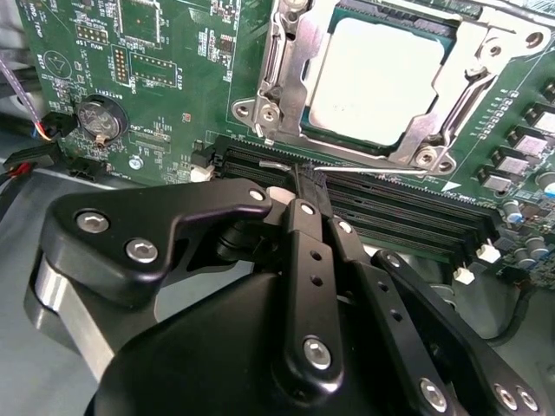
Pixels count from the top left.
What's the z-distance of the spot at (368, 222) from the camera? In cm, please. about 18.3 centimetres
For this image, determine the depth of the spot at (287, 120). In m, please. about 0.144 metres
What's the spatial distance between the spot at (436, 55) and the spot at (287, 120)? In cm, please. about 5.9 centimetres
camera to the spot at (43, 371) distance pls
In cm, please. about 12.7 centimetres
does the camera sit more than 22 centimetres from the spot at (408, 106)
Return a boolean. false
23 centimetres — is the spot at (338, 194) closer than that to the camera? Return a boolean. true
